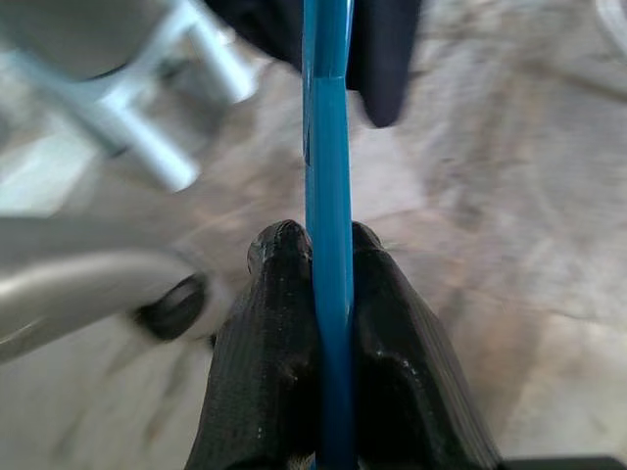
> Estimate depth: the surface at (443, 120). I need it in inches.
about 34.3 inches
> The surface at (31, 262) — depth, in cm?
about 26.9 centimeters
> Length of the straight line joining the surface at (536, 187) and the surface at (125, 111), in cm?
about 82.0 centimeters
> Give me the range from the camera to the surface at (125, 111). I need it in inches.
about 29.5 inches
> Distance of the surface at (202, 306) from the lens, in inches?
about 17.5 inches
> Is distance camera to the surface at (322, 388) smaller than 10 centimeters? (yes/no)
yes
